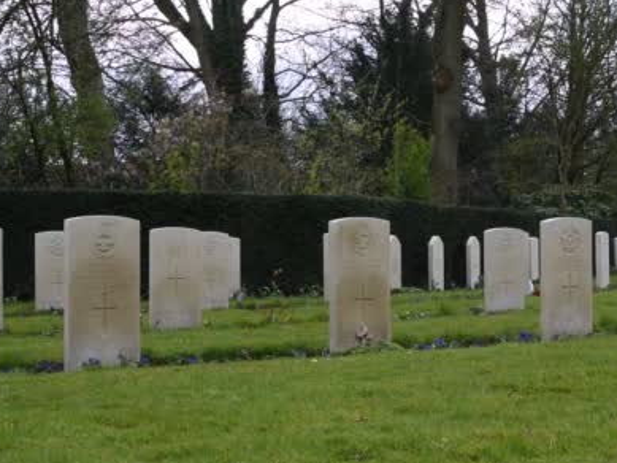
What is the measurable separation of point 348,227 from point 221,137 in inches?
657

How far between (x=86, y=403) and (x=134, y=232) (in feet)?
10.8

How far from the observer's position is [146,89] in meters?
32.7

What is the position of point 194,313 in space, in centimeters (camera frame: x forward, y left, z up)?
(1360, 136, -98)

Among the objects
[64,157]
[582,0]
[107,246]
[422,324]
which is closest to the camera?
[107,246]

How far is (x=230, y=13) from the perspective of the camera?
31.3 m

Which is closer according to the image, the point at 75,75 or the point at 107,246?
the point at 107,246

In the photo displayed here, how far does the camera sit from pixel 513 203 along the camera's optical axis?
121ft

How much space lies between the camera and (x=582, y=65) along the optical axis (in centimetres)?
3362

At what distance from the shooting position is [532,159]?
1525 inches

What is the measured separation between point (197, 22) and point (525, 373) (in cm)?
2419

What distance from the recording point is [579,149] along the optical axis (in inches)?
1461

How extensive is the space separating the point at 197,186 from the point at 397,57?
11540 millimetres

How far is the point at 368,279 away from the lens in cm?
1096

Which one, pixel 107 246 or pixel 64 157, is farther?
pixel 64 157

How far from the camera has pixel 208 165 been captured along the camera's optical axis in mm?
26769

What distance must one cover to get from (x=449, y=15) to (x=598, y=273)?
8928 millimetres

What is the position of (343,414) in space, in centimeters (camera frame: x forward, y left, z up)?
(643, -20, -104)

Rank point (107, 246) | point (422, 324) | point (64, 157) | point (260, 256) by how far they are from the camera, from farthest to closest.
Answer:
point (64, 157) > point (260, 256) > point (422, 324) > point (107, 246)

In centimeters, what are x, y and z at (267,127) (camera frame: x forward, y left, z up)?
(2952, 107, 270)

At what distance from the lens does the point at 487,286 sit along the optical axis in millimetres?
15695

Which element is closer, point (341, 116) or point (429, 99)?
point (341, 116)

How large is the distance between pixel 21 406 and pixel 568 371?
146 inches
